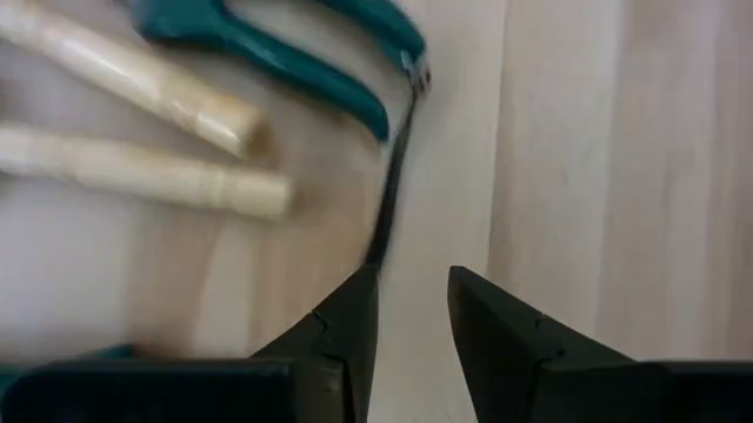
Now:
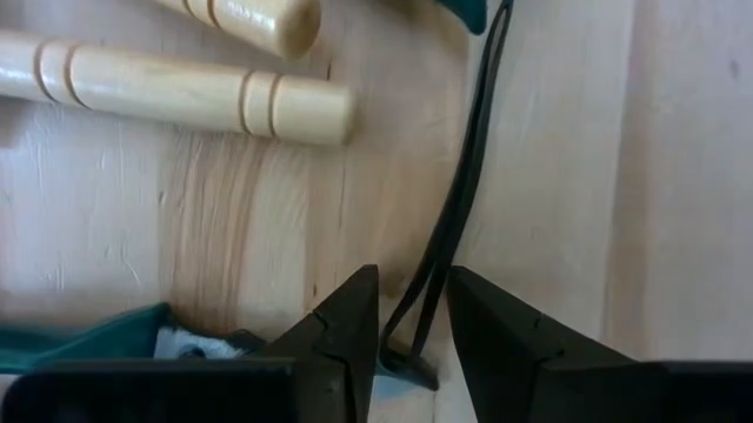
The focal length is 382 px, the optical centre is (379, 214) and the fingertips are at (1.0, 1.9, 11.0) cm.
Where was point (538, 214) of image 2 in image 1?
[432, 274]
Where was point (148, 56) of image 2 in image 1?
[134, 148]
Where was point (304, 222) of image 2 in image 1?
[251, 280]
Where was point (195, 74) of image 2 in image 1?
[170, 162]
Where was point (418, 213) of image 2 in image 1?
[341, 272]
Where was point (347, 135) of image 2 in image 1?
[287, 210]
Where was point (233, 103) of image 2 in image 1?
[199, 184]
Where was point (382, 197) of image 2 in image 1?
[315, 260]
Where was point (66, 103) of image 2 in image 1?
[60, 180]
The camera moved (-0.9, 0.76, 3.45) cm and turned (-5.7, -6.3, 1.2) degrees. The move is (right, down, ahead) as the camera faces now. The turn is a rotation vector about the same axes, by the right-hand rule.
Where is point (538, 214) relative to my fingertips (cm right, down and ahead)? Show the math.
Match in image 1: (432, 274)
Lens distortion: small
Corrected for the turn = (432, 274) rotated by (5.7, 6.3, -1.2) degrees = (476, 235)
Parallax in x = 476 - 538 = -62 px
Pixels from centre = 476 - 379 = 97 px
Depth = (focal length * move right - pixels from centre * move ahead) / parallax = (382 * (-0.9) - 97 * 3.45) / (-62) = (-343.8 - 334.65) / (-62) = -678.45 / (-62) = 10.9 cm
Right of the camera = (x - centre x) * depth / focal length = (538 - 379) * 10.9 / 382 = 4.5 cm
Down from the camera = (y - centre y) * depth / focal length = (214 - 214) * 10.9 / 382 = 0.0 cm
From the fingertips = (right, down, depth) - fingertips = (4.5, 0.0, 10.9) - (1.0, 1.9, 11.0) = (3.5, -1.9, -0.1) cm
Between the fingers? maybe
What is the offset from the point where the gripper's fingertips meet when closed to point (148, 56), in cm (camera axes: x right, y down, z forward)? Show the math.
Match in image 1: (134, 148)
Lens distortion: small
Corrected for the turn = (134, 148) rotated by (5.7, 6.3, -1.2) degrees = (184, 118)
Parallax in y = 118 - 56 = 62 px
Pixels from centre = 118 - 214 = -96 px
Depth = (focal length * move down - pixels from centre * move ahead) / parallax = (382 * 0.76 - (-96) * 3.45) / 62 = (290.32 - (-331.2)) / 62 = 621.52 / 62 = 10.0 cm
Right of the camera = (x - centre x) * depth / focal length = (148 - 379) * 10.0 / 382 = -6.0 cm
Down from the camera = (y - centre y) * depth / focal length = (56 - 214) * 10.0 / 382 = -4.1 cm
From the fingertips = (right, down, depth) - fingertips = (-6.0, -4.1, 10.0) - (1.0, 1.9, 11.0) = (-7.0, -6.0, -1.0) cm
Between the fingers? no
